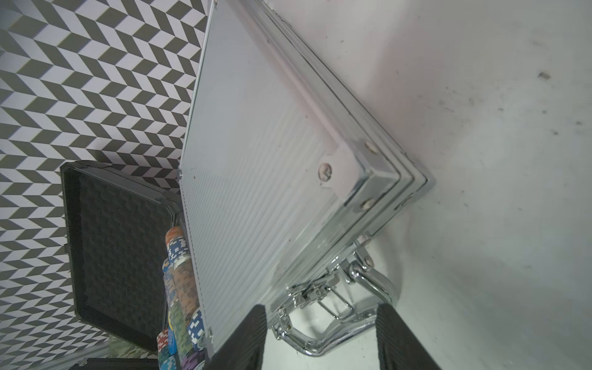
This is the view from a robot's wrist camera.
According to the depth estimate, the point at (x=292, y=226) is four inches from the camera.
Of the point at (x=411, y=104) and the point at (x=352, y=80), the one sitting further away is the point at (x=352, y=80).
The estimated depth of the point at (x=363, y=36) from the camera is five inches.
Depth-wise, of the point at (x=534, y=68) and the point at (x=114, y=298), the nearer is the point at (x=534, y=68).
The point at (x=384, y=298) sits five inches from the camera.
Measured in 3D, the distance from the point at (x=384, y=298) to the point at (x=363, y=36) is six inches.
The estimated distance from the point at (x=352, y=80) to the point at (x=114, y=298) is twenty-one inches.
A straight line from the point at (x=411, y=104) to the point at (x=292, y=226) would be three inches long.
